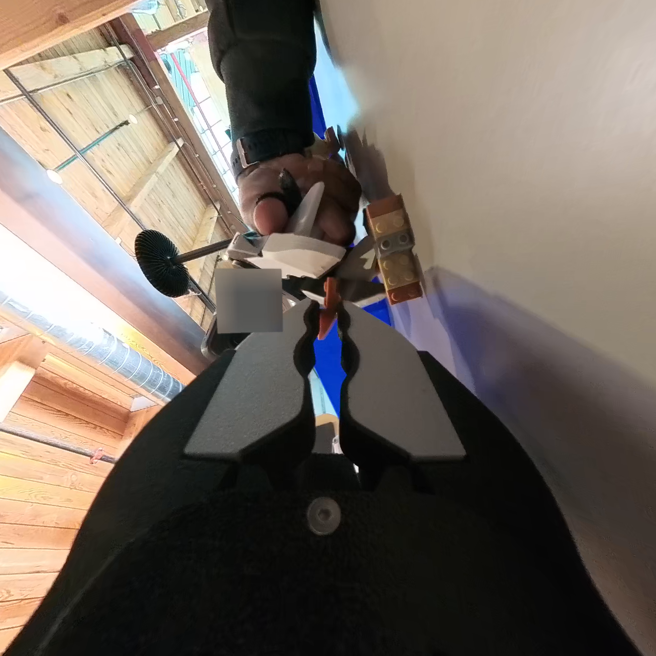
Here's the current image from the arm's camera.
What's the range from the camera to point 74,388? No need to be exact.
Estimated at 2.47 meters.

does the thin orange plate @ 332,289 sit closer to the lens than point 55,379 does
yes

Distance to the assembly @ 394,255 exceeds distance to point 650,328 by how much? No need to be exact.
Looks like 0.10 meters.

I need to know: is point 78,422 nearer the camera than point 195,297 is?
yes

Q: distance between the thin orange plate @ 332,289 and the assembly @ 394,255? No need to be exact.
Around 0.03 meters, point to point.

